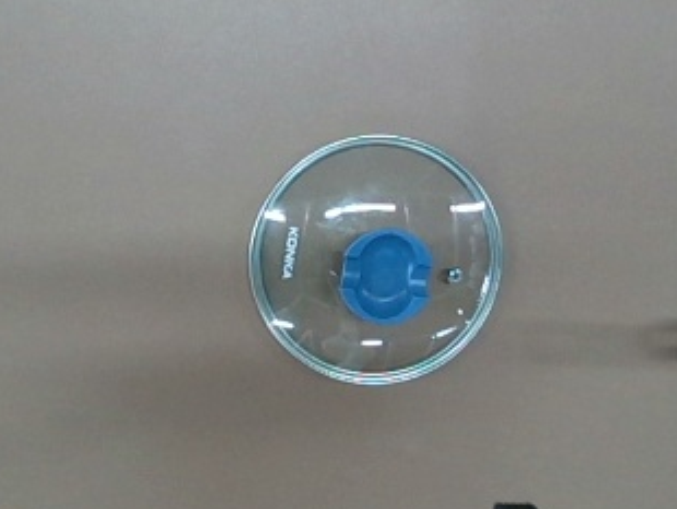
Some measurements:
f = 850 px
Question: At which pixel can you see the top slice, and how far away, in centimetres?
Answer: Not visible.

